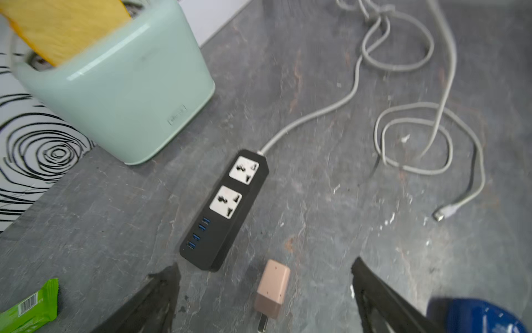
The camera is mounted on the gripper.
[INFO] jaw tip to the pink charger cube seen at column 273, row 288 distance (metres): 0.111
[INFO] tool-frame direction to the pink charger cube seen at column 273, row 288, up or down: down
